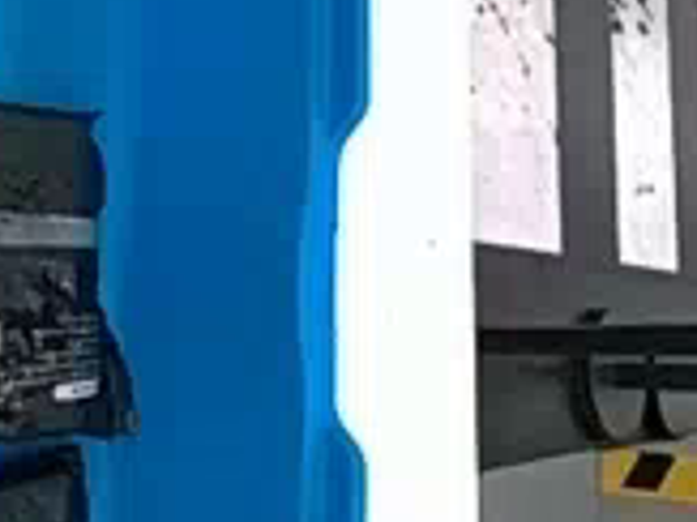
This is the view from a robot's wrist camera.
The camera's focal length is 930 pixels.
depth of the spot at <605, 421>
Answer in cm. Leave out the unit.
217.2
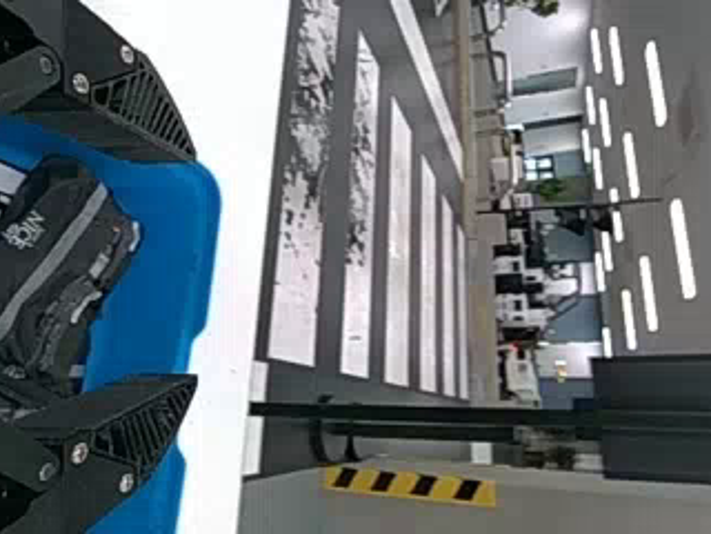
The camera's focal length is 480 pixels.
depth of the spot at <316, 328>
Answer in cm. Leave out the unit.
235.0
